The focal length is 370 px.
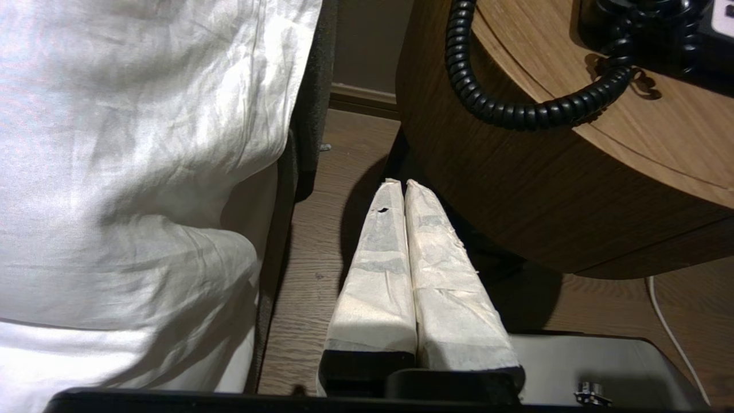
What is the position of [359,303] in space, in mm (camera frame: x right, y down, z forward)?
(-3, 20, 83)

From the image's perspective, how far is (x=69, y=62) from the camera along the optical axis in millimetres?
134

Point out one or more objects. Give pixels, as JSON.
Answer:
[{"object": "cord", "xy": [516, 112]}]

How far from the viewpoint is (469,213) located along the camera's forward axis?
13.55 inches

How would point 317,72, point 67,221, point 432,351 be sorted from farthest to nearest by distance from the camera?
point 317,72
point 67,221
point 432,351

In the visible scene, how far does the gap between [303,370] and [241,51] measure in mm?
648

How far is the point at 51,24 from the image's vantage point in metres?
0.130

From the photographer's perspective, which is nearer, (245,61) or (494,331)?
(494,331)

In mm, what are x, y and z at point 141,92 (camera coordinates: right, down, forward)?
(-100, -51, 160)

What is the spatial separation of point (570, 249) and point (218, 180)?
272 mm

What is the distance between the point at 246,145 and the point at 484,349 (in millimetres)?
181

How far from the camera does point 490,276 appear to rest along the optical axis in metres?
0.802

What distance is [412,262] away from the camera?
0.315ft

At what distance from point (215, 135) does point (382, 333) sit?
154 mm

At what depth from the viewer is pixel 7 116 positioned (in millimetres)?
123

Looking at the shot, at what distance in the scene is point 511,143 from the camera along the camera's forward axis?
251 mm

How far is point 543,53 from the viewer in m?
0.245

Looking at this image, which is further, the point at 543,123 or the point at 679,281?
the point at 679,281
